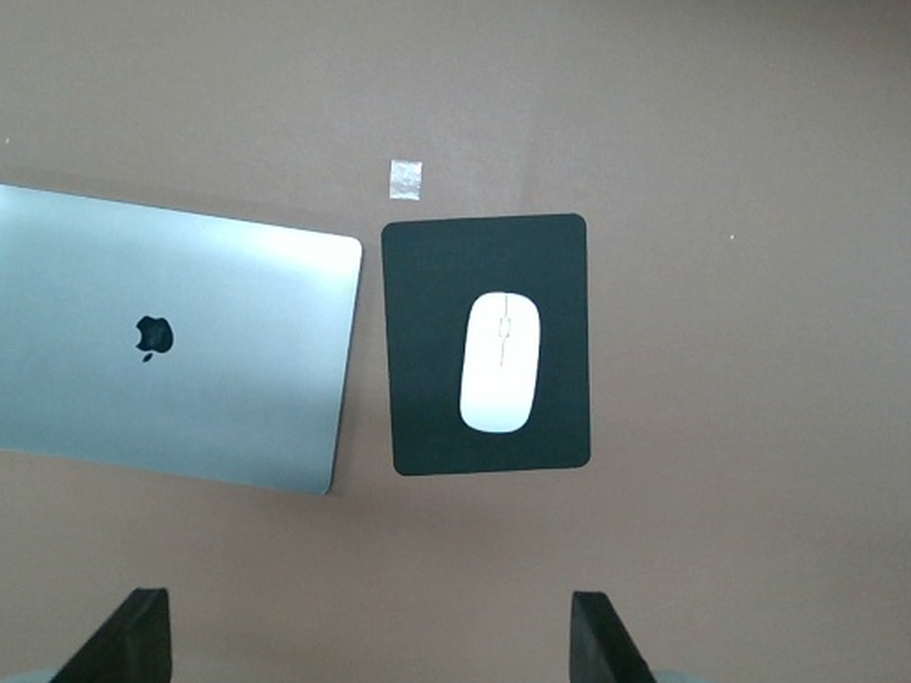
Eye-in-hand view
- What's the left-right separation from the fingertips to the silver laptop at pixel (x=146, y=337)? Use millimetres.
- 204 millimetres left, roughly.
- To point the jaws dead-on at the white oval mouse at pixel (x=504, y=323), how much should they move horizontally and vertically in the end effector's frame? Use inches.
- The gripper should go 3.2 inches right and 1.9 inches up.
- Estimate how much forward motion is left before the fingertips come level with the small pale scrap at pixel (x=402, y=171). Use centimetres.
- Roughly 38.9 centimetres ahead of the tips.
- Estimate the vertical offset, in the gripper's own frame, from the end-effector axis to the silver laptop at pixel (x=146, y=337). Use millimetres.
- The gripper's vertical error to the silver laptop at pixel (x=146, y=337), expressed in its own frame, is 39 millimetres up.
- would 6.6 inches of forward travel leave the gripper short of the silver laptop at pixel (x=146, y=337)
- yep
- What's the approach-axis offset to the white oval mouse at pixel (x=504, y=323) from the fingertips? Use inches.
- Something like 15.4 inches.
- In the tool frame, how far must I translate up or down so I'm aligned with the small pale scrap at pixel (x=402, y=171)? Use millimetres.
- For the arm to point straight at the small pale scrap at pixel (x=402, y=171), its up/down shift in the gripper frame is 170 millimetres up.
